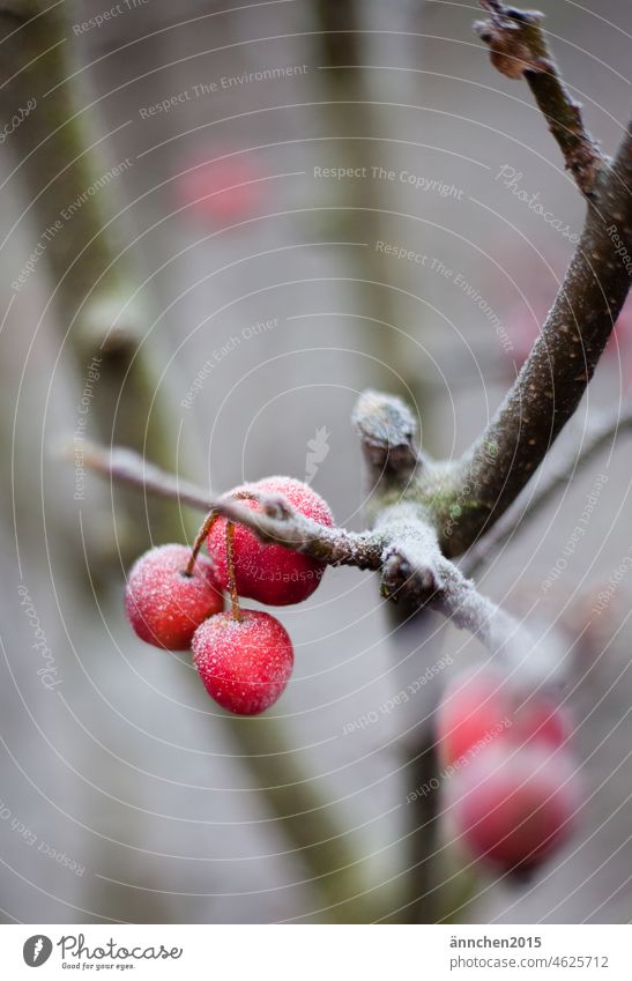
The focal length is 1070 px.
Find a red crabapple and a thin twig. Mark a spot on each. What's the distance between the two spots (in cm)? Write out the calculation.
Red crabapple: at (270, 559), depth ≈ 13.3 cm
Thin twig: at (259, 521), depth ≈ 12.0 cm
Gap in the image plane ≈ 0.5 cm
Depth gap = 13.3 - 12.0 = 1.3 cm
Distance = √(gap in the image plane² + depth gap²) = √(0.5² + 1.3²) = 1.4 cm
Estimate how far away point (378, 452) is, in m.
0.154
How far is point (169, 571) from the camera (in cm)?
14.7
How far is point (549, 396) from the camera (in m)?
0.138
